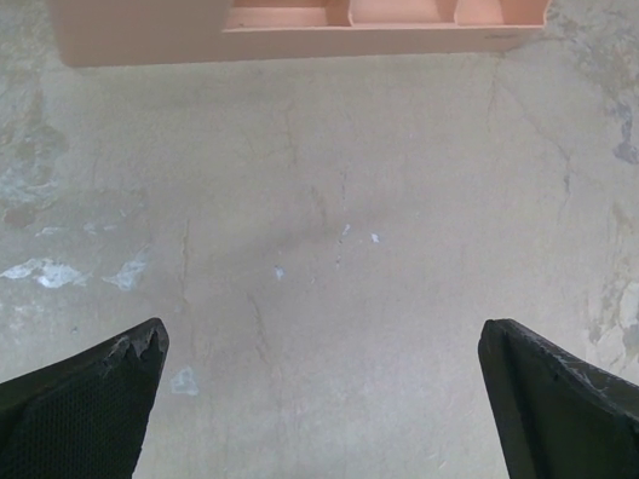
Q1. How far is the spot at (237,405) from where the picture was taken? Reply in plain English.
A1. It's about 31.5 centimetres away.

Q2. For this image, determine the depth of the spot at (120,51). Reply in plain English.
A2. About 29.3 centimetres.

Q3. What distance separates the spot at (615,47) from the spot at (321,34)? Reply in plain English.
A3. 30.8 centimetres or so.

